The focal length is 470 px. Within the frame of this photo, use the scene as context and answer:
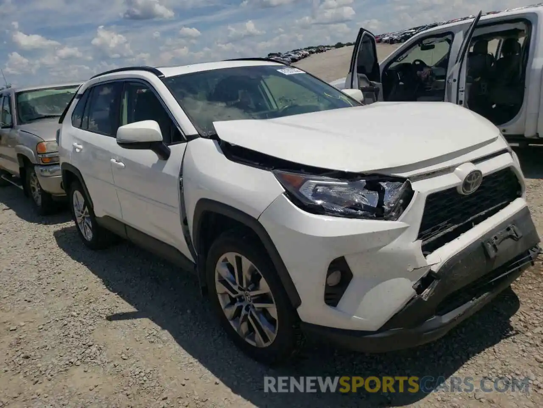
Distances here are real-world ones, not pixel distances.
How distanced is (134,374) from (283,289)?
1.25m

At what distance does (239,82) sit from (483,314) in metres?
2.42

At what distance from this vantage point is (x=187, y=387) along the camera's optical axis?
9.20ft

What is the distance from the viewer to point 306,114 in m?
3.29

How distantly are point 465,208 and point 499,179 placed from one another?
1.38ft

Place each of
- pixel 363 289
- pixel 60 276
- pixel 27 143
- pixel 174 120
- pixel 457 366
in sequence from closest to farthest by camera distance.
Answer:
pixel 363 289 < pixel 457 366 < pixel 174 120 < pixel 60 276 < pixel 27 143

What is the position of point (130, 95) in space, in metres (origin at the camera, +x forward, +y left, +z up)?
(3.92, 1.17, 0.90)

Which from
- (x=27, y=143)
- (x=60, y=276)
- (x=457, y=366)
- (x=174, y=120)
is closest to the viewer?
(x=457, y=366)

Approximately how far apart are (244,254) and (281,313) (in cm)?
38

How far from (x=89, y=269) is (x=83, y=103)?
67.4 inches

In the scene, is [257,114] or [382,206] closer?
[382,206]

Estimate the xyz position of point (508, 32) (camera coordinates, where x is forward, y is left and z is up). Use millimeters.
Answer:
(6383, -3215, 2318)

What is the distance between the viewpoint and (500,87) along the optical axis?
650 cm

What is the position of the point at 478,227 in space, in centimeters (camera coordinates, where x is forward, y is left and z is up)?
(251, -110, -12)

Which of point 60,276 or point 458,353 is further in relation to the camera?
point 60,276

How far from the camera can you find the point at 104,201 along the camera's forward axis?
4.34m

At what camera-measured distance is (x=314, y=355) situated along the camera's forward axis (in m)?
2.94

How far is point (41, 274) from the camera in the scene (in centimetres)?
480

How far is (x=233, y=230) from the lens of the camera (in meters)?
2.78

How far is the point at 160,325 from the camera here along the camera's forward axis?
3.52m

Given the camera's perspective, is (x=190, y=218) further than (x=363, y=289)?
Yes

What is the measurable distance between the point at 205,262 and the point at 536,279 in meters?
2.34

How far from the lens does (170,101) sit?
3.34 meters
